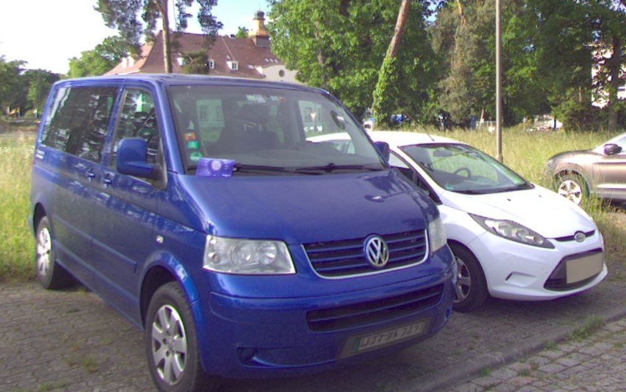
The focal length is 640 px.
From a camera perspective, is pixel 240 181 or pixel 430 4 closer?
pixel 240 181

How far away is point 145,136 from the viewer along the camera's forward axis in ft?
13.1

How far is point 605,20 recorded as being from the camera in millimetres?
37657

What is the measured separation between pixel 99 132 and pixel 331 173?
208cm

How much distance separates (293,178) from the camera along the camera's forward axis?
3910mm

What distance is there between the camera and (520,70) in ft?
188

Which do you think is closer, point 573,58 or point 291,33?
point 291,33

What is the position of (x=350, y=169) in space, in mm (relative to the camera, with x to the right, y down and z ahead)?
(253, -171, 4258)

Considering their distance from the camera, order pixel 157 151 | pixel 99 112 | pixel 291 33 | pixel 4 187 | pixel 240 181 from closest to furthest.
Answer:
pixel 240 181 < pixel 157 151 < pixel 99 112 < pixel 4 187 < pixel 291 33

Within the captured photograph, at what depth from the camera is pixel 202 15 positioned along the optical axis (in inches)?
1896

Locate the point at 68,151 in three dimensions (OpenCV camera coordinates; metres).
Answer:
(-2.14, -0.39, 5.78)

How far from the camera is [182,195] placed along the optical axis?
3.80 meters

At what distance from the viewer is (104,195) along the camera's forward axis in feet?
15.8

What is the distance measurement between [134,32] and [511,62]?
37897mm

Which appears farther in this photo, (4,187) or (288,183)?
(4,187)

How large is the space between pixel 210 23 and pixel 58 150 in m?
44.2

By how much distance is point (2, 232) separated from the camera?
289 inches

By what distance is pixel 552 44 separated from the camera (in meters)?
39.4

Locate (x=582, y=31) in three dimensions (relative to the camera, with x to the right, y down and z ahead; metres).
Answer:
(18.05, -10.54, 40.47)

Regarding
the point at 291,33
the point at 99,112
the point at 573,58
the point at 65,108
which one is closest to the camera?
the point at 99,112

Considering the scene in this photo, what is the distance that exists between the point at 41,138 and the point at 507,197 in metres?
4.61

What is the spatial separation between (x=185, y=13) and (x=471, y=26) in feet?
85.8

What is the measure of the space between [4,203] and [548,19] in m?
42.9
